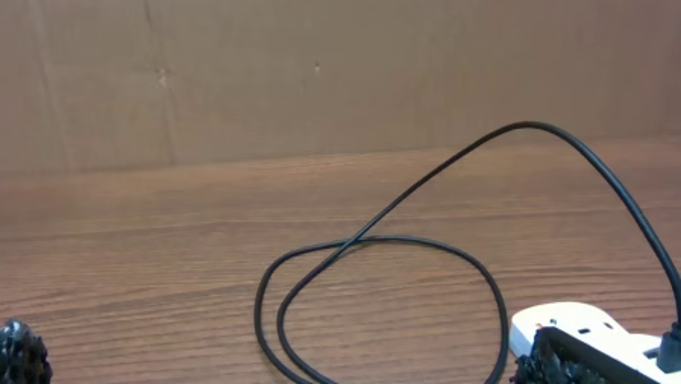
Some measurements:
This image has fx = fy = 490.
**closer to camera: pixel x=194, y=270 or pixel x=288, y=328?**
pixel x=288, y=328

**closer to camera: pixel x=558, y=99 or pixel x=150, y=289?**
pixel x=150, y=289

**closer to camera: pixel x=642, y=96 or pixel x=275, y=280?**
pixel x=275, y=280

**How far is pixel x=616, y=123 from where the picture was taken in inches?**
25.5in

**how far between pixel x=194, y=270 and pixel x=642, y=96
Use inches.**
22.5in

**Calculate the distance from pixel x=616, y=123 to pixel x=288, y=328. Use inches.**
20.2in

